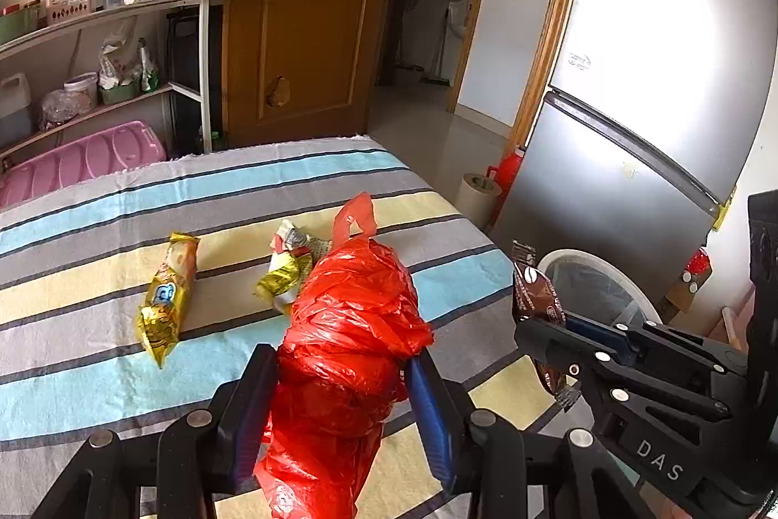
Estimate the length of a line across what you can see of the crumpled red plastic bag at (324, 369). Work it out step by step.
Physical size ≈ 4.3 cm
Opposite edges: (278, 349), (397, 402)
Apparent size = √((397 - 278)² + (402 - 349)²) = 130 px
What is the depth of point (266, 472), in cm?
9.2
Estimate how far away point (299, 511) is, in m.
0.08
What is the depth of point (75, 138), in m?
0.83
